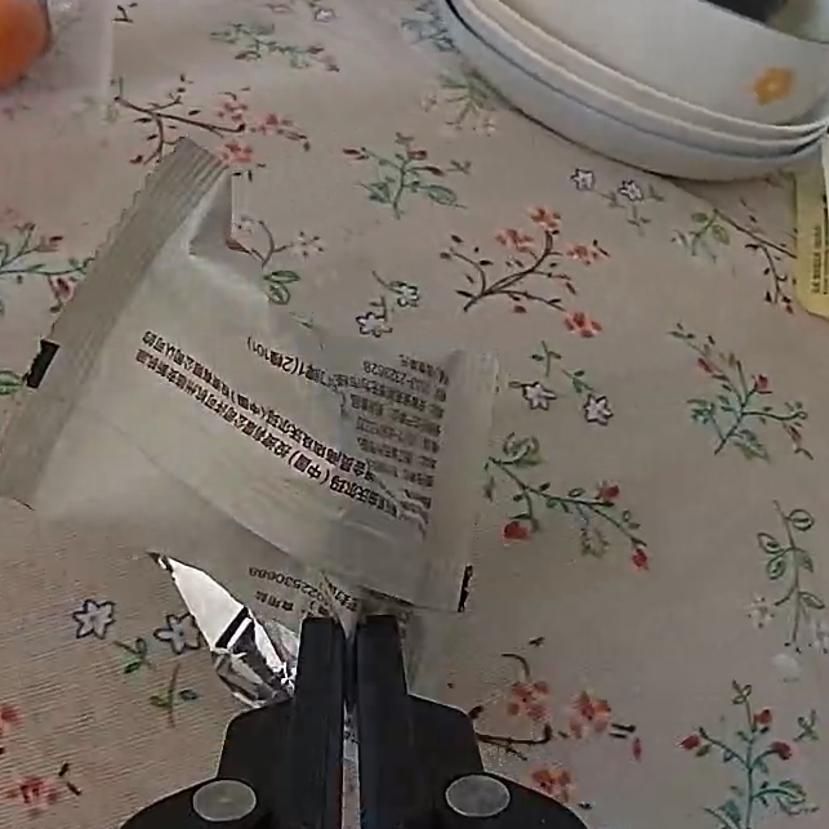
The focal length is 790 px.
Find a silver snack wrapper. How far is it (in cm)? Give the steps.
Location: (248, 409)
Edges: (63, 307), (485, 472)
Apparent span = √((485 - 63)² + (472 - 307)²) = 453 px
Actual span ≈ 7.3 cm
Distance = focal length · actual span / apparent span = 790 · 7.3 / 453 = 12.7 cm
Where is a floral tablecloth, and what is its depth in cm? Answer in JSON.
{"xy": [634, 667], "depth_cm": 16.7}
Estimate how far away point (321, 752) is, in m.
0.088
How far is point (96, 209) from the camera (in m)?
0.211
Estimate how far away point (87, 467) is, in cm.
11.6
